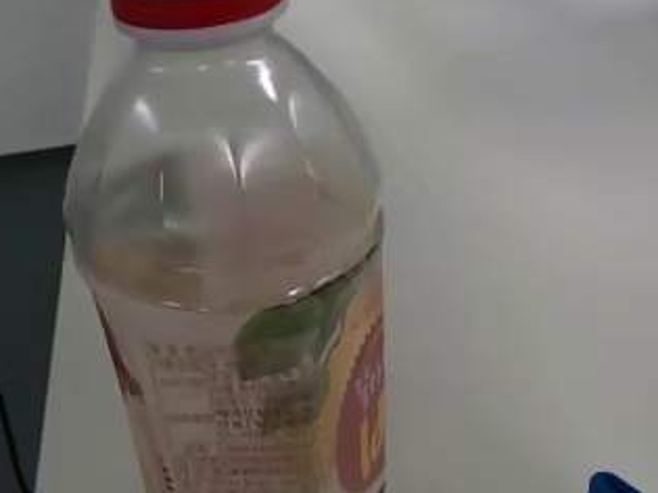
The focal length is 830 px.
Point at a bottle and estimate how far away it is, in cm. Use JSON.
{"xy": [224, 226], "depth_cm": 15.0}
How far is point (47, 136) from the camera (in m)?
2.020
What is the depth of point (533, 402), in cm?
31.9
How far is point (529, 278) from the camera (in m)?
0.382
